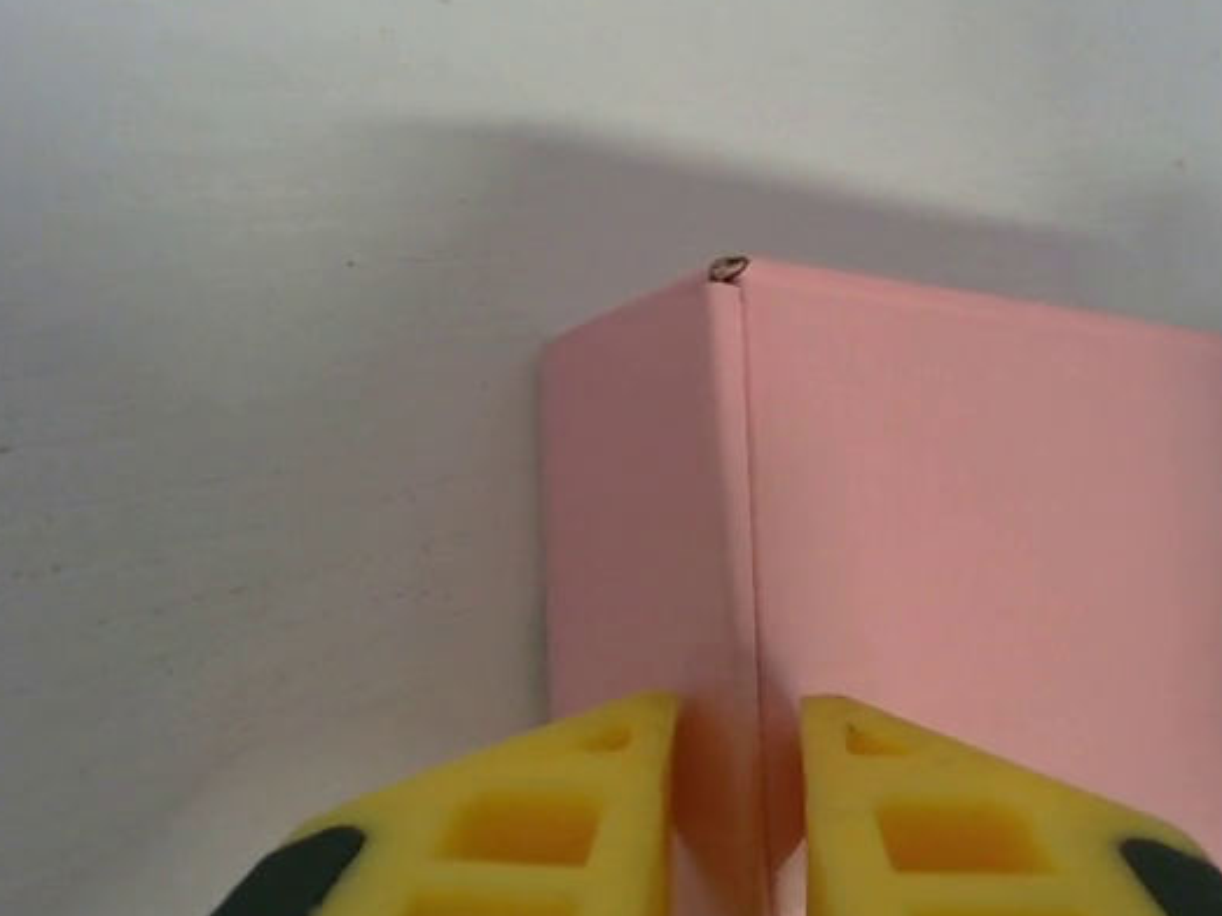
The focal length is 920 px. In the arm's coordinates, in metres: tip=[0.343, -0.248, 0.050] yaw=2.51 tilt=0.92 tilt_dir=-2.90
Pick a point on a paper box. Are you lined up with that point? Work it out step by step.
Paper box: pixel (1015, 543)
Going straight down, the gripper lands at: (745, 739)
Gap right in the picture ≈ 0.042 m
Gap up in the picture ≈ 0.021 m
Picture right, in the arm's axes = (cos(yaw), sin(yaw)) = (cos(2.51), sin(2.51)) = (-0.807, 0.590)
Picture up, in the arm's axes = (-sin(yaw), cos(yaw)) = (-0.590, -0.807)
Move = gap right × picture right + gap up × picture up = 0.042 × (-0.807, 0.590) + 0.021 × (-0.590, -0.807) = (-0.046, 0.008) m
Target = tip + move = (0.343, -0.248) + (-0.046, 0.008) = (0.297, -0.240) m
Distance to move = √((-0.046)² + 0.008²) = 0.047 m
Lined up (within 0.02 m)? 0.047 ≥ 0.02, so no
